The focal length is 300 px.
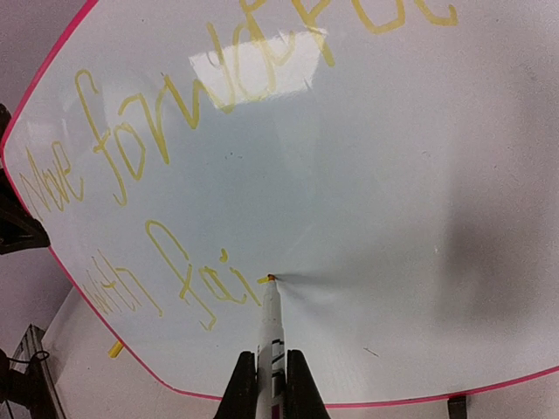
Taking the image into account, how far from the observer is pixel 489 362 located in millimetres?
138

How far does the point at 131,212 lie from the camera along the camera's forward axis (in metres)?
0.159

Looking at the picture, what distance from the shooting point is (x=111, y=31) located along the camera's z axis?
10.7 centimetres

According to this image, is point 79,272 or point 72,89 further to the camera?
point 79,272

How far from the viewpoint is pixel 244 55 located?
9.9cm

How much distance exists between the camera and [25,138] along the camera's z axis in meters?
0.164

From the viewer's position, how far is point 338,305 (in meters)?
0.144

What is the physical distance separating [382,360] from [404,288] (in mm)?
62

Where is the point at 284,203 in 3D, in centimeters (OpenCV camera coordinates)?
(0.5, -0.3, 12.5)

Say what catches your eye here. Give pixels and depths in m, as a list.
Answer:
- whiteboard (402,192): 0.107 m
- white marker (272,327): 0.108 m

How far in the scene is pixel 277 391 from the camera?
0.241 ft

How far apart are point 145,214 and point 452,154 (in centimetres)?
14.9

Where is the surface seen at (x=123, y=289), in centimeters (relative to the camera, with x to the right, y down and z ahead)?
(-11.4, 6.0, 20.5)

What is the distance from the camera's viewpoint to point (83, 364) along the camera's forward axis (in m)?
0.391

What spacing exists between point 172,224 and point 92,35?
0.352 feet

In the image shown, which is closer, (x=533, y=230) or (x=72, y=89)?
(x=533, y=230)

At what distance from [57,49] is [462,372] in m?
0.310
